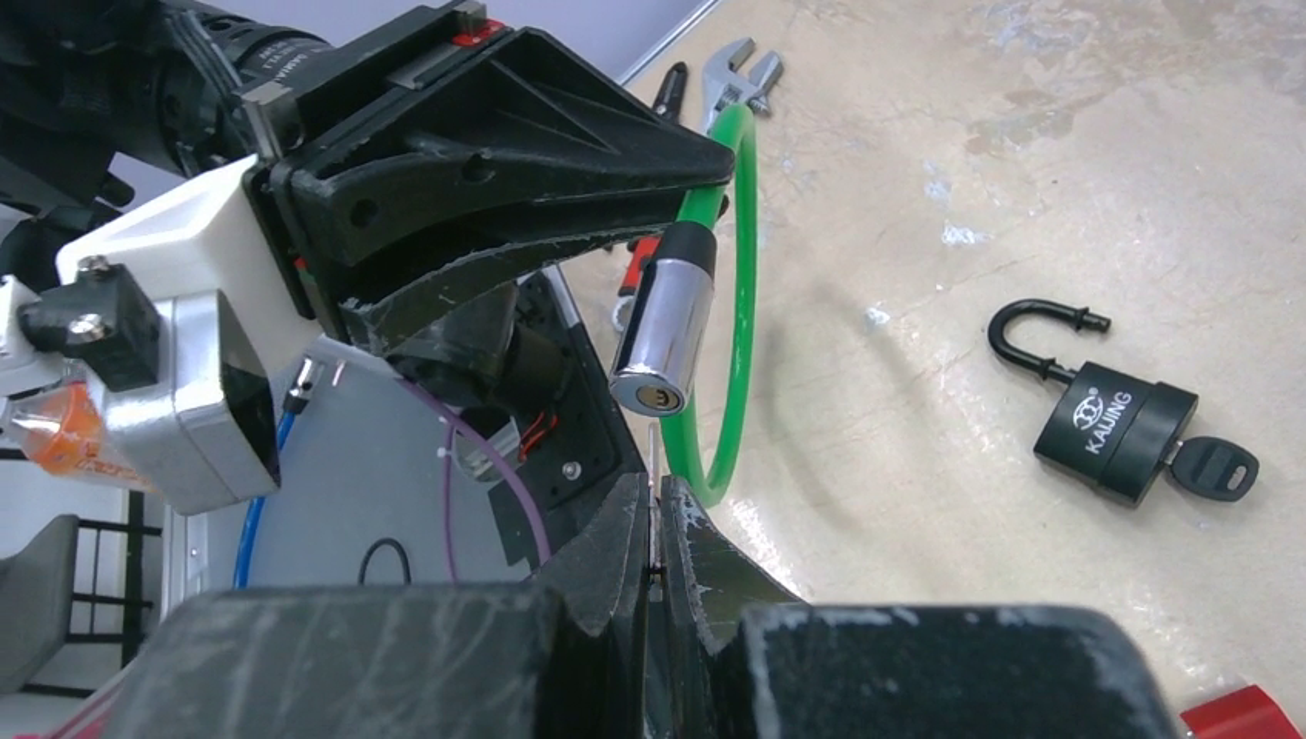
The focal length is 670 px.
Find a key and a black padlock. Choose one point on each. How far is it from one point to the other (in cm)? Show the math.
Key: at (1212, 465), depth: about 28.6 cm
Black padlock: at (1117, 422), depth: about 30.3 cm
Difference across the image: about 3.5 cm
Depth difference = 30.3 - 28.6 = 1.7 cm
Straight-line distance = sqrt(difference across the image^2 + depth difference^2) = sqrt(3.5^2 + 1.7^2) = 3.9 cm
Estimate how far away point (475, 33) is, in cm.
20.4
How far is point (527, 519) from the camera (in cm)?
49.1
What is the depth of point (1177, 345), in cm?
32.3
